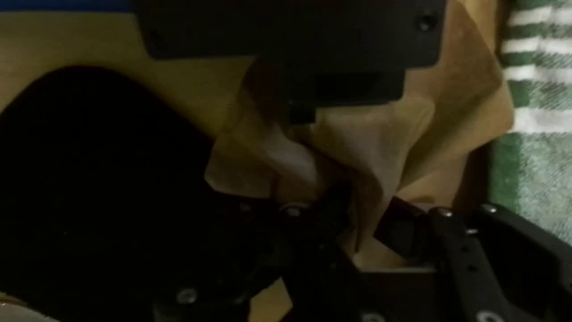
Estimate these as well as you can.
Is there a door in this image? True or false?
false
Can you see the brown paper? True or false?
true
